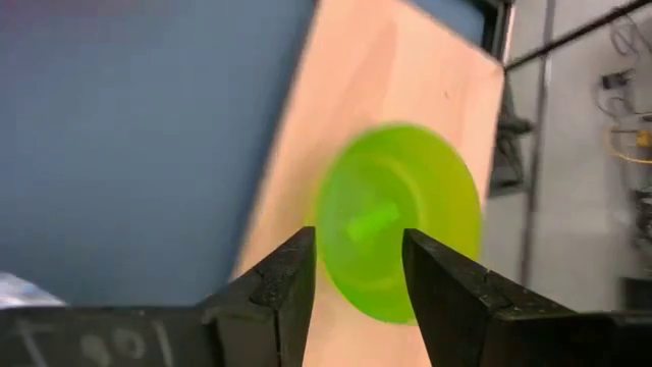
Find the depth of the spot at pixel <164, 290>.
22.7 cm or so.
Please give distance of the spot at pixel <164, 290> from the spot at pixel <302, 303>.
Roughly 18.7 cm.
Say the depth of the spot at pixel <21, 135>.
Approximately 20.0 cm.
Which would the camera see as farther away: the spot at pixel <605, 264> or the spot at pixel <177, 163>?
My answer is the spot at pixel <605, 264>.
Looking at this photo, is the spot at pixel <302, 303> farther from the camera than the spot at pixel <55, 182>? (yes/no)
No.
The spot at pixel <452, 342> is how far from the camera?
About 7.1 cm.
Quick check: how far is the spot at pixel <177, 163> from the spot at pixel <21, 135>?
They're about 8.9 cm apart.
